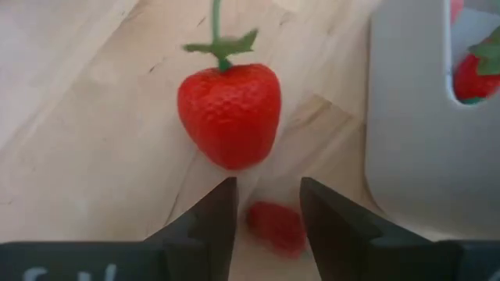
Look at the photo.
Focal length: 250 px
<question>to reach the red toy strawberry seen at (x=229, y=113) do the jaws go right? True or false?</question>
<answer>False</answer>
